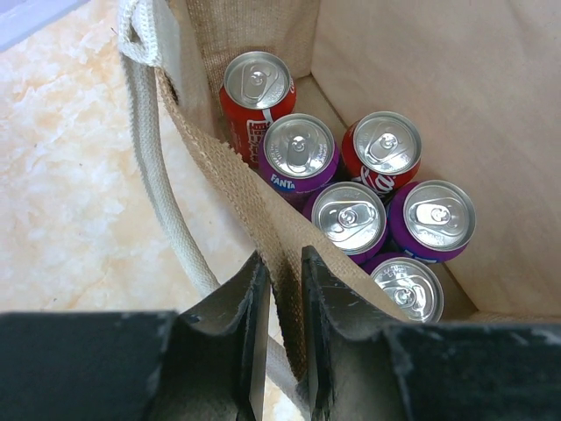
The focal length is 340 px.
Tell me if the beverage near (431,214) is further right than the fingers. -> Yes.
So if I just push forward from here, do I pass within 1 cm of the red Coca-Cola can near (258,92)? -> No.
What is the projected distance from the fingertips to the beverage near (431,214) along the approach direction? Answer in a sentence. -> The fingertips would come level with the beverage near (431,214) after a forward move of 7.9 cm.
6 cm forward along the gripper axis — would that still leave it short of the purple Fanta can near (299,153)? -> Yes.
How far should the end effector advance along its axis to be level with the red Coca-Cola can near (258,92)? Answer in a sentence. -> Projected onto the approach axis, the distance from the fingertips to the red Coca-Cola can near (258,92) comes to 16.6 cm.
Can you confirm the jaws are lined up with the pale strap handle near (143,17) to within 4 cm? -> No.
Would the gripper still be short of the pale strap handle near (143,17) after advancing 3 cm in the direction it points? -> Yes.
